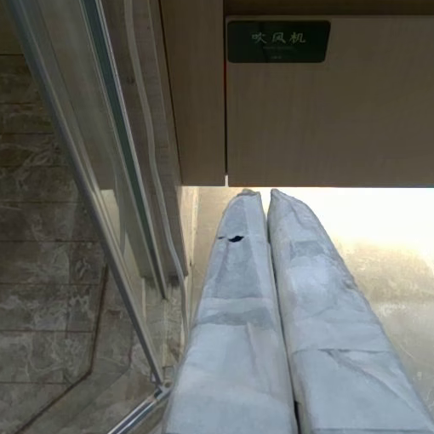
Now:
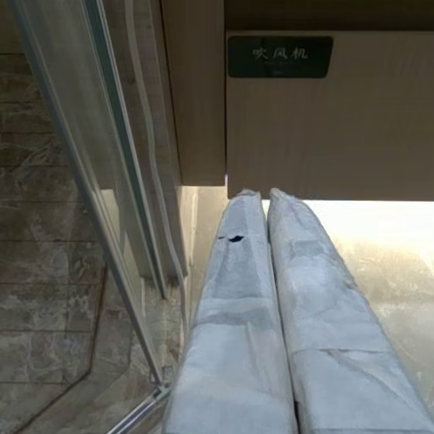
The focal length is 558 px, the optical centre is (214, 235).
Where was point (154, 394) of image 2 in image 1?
[155, 394]
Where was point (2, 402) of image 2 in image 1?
[3, 402]
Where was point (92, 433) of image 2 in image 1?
[93, 433]
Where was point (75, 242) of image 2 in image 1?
[76, 242]
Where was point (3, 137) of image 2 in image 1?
[4, 138]
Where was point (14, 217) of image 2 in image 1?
[15, 217]
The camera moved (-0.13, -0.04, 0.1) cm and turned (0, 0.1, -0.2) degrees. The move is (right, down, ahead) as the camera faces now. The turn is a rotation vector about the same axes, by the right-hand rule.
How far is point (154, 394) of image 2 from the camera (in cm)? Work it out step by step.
Same point in image 1: (155, 394)
Lens distortion: small
Without the rotation = (155, 394) rotated by (0, -0.1, 0.2) degrees = (153, 394)
Disparity in x = 153 - 154 = -1 px, too small to triangulate
Depth ≈ 70.6 cm
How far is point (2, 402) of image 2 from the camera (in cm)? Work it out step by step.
Same point in image 1: (3, 402)
Lens distortion: small
Without the rotation = (3, 402) rotated by (0, -0.1, 0.2) degrees = (1, 401)
Disparity in x = 1 - 2 = -1 px, too small to triangulate
Depth ≈ 72.1 cm
